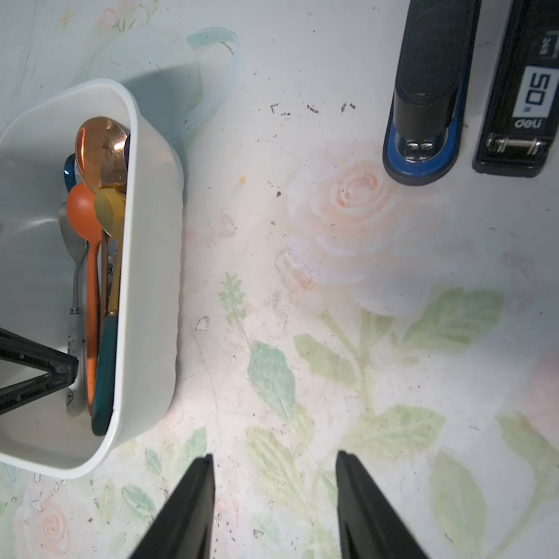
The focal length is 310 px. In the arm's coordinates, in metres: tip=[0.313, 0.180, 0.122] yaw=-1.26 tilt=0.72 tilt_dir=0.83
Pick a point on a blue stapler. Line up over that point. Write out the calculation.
Blue stapler: at (428, 96)
Going straight down, the gripper lands at: (336, 400)
Error right in the picture ≈ 0.055 m
Error up in the picture ≈ 0.135 m
Picture right, in the arm's axes = (cos(yaw), sin(yaw)) = (cos(-1.26), sin(-1.26)) = (0.306, -0.952)
Picture up, in the arm's axes = (-sin(yaw), cos(yaw)) = (0.952, 0.306)
Move = error right · picture right + error up · picture up = 0.055 · (0.306, -0.952) + 0.135 · (0.952, 0.306) = (0.145, -0.011) m
New position = tip + move = (0.313, 0.180) + (0.145, -0.011) = (0.458, 0.169) m
Length of the move = √(0.145² + (-0.011)²) = 0.145 m
Lined up to begin with (within 0.02 m)? 0.145 ≥ 0.02, so no
